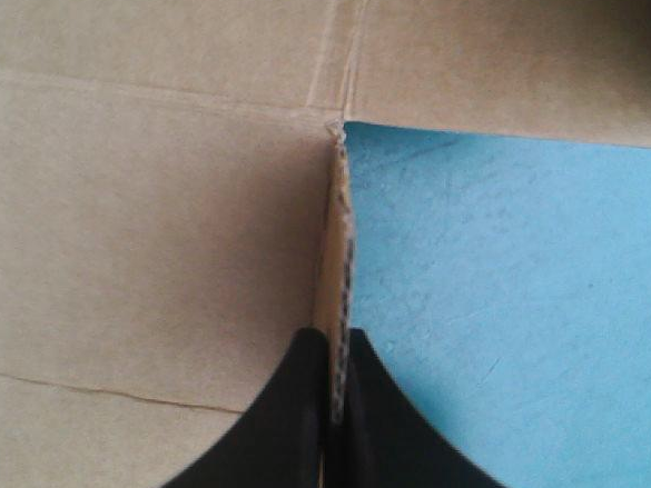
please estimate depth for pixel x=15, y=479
23.4 centimeters.
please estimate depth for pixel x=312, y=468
7.4 centimeters.
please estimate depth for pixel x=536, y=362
25.4 centimeters.
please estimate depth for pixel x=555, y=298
25.1 centimeters.
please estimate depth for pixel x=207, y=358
22.9 centimeters.
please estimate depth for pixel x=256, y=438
7.8 centimeters.
